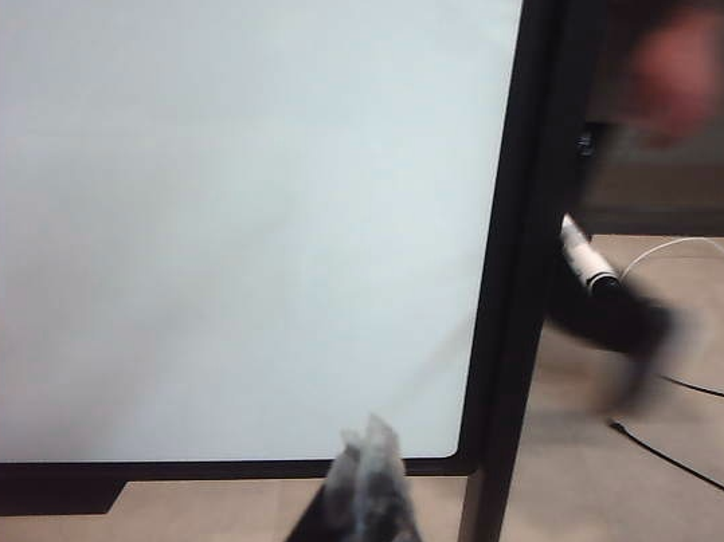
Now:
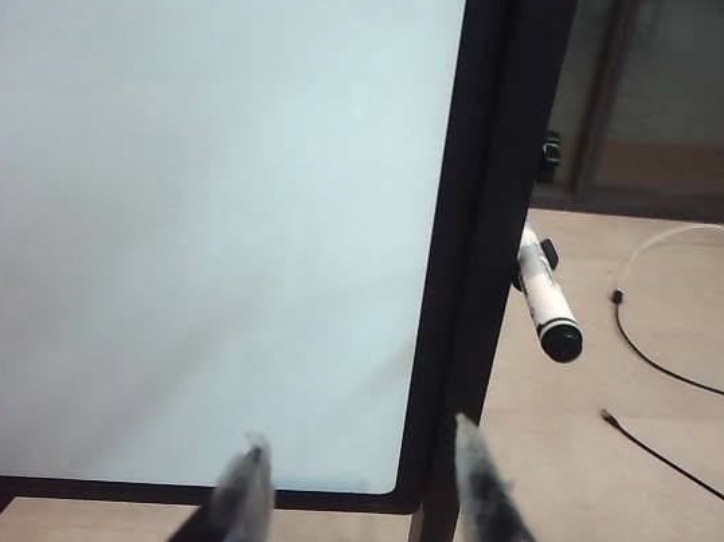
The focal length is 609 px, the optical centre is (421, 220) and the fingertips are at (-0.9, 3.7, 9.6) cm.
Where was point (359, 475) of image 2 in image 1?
[420, 443]
